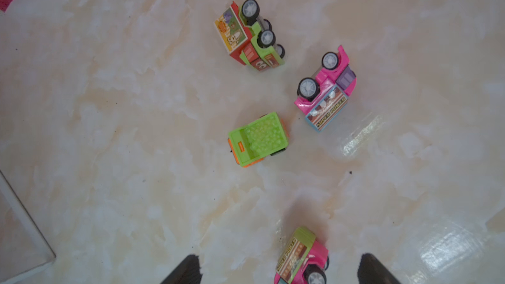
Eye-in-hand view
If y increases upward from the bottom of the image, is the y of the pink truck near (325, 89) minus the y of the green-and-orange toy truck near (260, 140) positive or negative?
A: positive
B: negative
A
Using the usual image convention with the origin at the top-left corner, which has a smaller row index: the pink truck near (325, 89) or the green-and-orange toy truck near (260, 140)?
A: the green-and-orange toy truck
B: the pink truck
B
